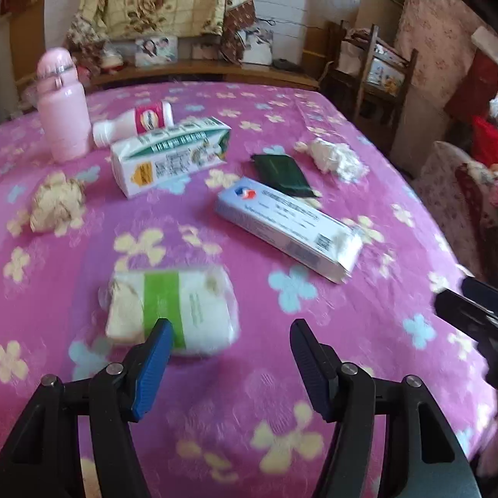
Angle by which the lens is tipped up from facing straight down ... 39 deg
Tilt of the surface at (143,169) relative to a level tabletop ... 85 deg
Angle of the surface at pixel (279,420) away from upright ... 90 deg
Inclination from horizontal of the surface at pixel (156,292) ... 4 deg
